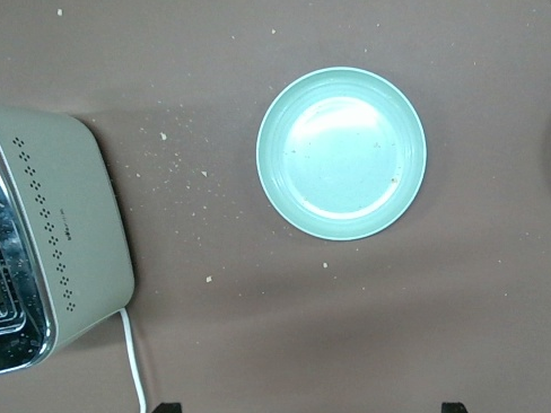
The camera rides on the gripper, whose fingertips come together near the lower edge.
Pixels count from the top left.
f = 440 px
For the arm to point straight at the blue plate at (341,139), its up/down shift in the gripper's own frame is 6.2 inches up.
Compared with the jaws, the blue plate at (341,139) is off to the right.
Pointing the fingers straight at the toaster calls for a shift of 10.0 inches to the left and 0.6 inches up.
